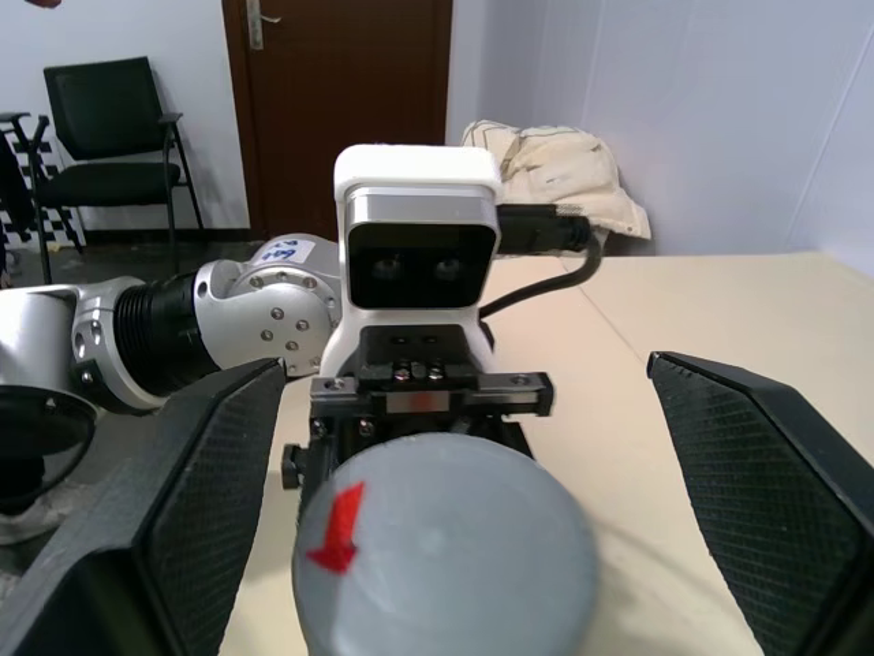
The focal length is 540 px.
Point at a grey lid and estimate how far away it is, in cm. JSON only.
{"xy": [474, 563], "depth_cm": 8.4}
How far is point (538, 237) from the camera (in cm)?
18.5
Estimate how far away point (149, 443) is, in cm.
6.7
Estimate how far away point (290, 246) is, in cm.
24.9
